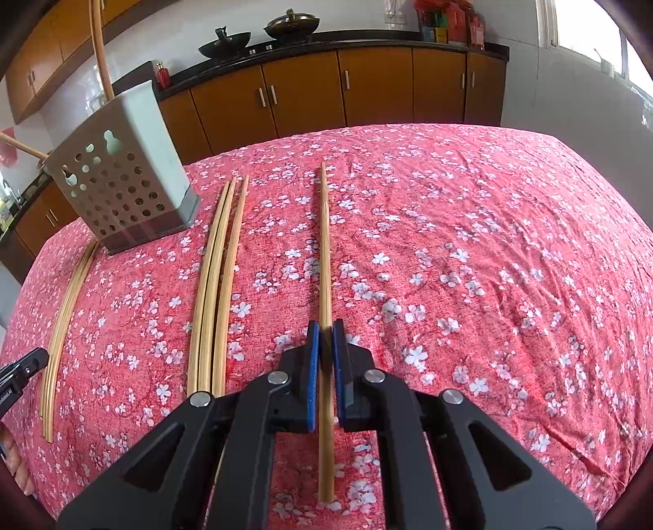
Of the spot at (157, 88) and the spot at (414, 356), nearest the camera position is the spot at (414, 356).
Measured from the camera, the spot at (342, 349) is 0.09 meters away.
Along the camera's viewing axis, the spot at (538, 328) is 0.10 meters out.
In this photo, of the spot at (183, 135) and the spot at (168, 104), the more distant one is the spot at (183, 135).
The distance from the camera to the spot at (127, 182) comes out to 0.16 meters.
The 3D distance between the spot at (127, 182) and the spot at (157, 88) comes to 1.75 meters.
